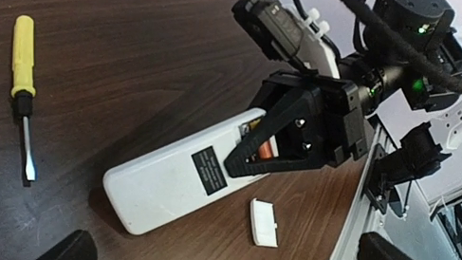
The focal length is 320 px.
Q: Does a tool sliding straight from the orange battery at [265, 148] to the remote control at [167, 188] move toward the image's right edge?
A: no
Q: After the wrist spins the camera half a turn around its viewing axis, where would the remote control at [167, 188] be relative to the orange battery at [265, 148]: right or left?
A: right
